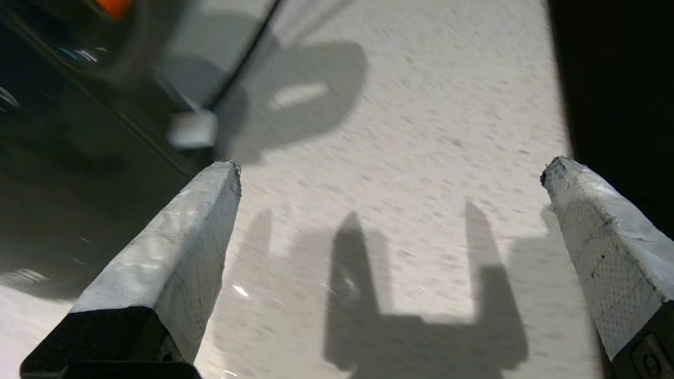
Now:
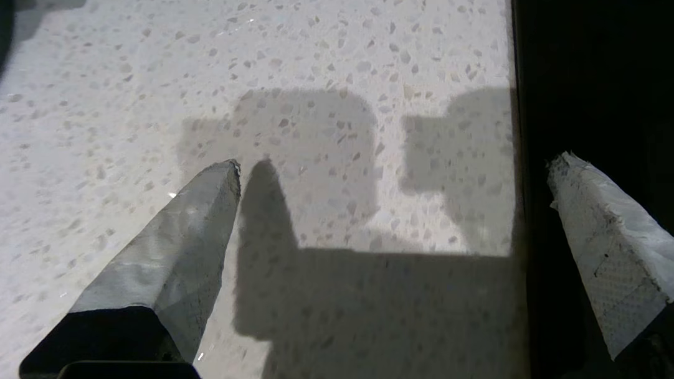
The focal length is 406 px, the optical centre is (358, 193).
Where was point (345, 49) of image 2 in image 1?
[452, 197]
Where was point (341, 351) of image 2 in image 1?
out of view
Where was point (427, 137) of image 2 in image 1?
[519, 268]
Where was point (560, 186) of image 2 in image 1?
on the gripper
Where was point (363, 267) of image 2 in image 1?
[470, 371]
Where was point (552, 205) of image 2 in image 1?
hidden
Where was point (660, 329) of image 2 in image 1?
on the gripper
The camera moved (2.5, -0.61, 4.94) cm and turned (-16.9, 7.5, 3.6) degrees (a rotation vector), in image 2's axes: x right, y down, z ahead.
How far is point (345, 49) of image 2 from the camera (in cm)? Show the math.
In image 1: (452, 197)
Lens distortion: small
With the camera's turn undone = (452, 197) rotated by (16.9, -7.5, -3.6) degrees = (396, 71)
Parallax in x = 396 - 345 = 51 px
Pixels from centre = 396 - 358 = 38 px
Depth = (focal length × move right - pixels from centre × move ahead) / parallax = (406 × 2.5 - 38 × 4.94) / 51 = (1015 - 187.72) / 51 = 827.28 / 51 = 16.2 cm
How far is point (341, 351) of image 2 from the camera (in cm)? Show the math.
In image 1: out of view, so can't triangulate
Depth by eye ≈ 13.6 cm
